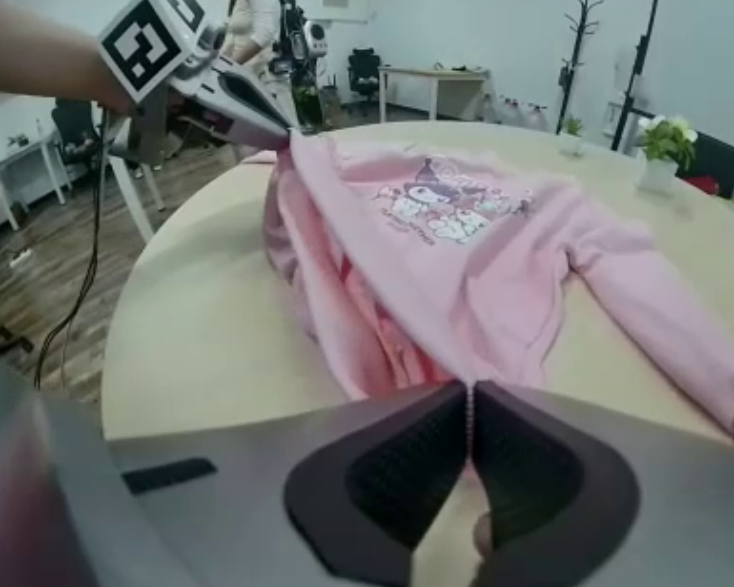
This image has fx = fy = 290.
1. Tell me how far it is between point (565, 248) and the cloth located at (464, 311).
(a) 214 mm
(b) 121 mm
(b) 121 mm
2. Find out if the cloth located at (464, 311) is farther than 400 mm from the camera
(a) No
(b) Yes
(a) No
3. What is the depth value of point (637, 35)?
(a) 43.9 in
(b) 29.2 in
(a) 43.9 in
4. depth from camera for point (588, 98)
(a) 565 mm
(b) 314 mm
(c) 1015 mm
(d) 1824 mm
(d) 1824 mm
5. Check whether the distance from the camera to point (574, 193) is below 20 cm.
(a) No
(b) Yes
(a) No
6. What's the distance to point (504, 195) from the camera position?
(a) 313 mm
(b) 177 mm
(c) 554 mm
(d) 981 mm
(a) 313 mm
